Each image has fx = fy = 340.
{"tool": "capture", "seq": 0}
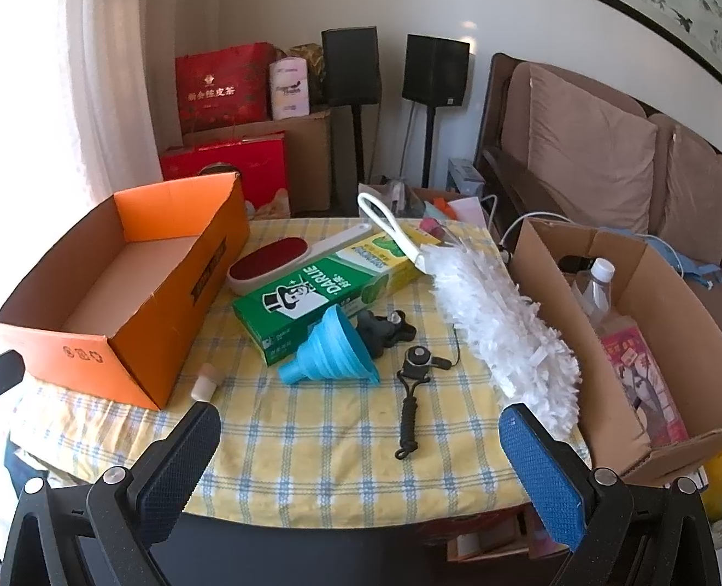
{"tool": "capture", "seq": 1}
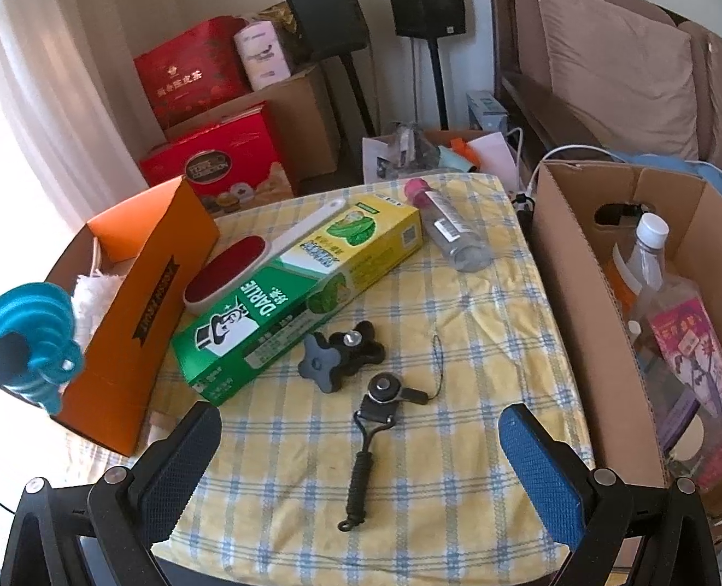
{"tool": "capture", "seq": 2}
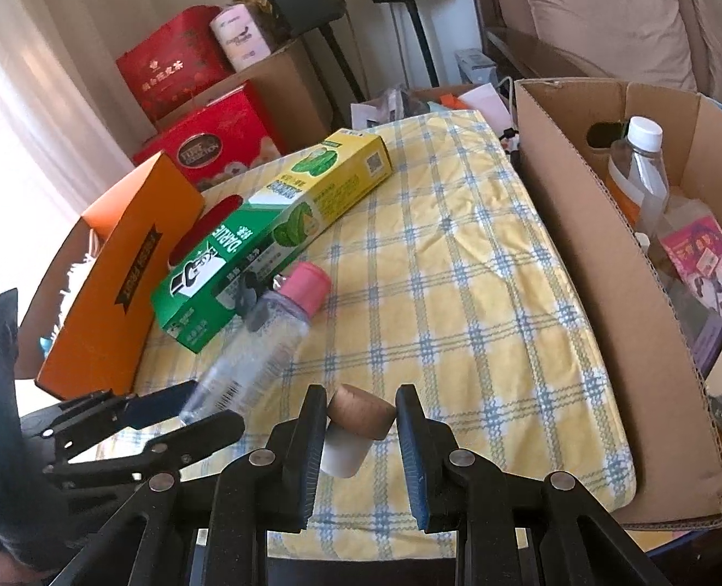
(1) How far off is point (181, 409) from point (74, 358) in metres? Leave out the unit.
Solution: 0.125
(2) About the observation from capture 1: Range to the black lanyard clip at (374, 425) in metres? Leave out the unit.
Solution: 0.210
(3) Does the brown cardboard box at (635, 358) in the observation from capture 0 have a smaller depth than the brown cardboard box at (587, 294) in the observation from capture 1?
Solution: no
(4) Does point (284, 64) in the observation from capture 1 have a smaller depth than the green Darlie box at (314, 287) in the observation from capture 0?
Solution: no
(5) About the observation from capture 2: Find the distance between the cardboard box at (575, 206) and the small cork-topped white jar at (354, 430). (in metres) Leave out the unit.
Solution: 0.185
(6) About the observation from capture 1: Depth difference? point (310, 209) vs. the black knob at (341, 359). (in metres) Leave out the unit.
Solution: 0.168
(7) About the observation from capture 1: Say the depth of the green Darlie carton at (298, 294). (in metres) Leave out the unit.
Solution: 0.244
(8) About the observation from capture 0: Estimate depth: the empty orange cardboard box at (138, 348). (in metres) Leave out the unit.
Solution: 0.210
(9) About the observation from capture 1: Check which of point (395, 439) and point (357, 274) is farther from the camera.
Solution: point (357, 274)
